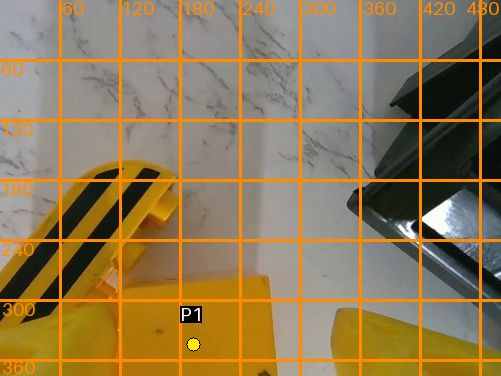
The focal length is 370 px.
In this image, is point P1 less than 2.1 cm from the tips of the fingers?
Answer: yep
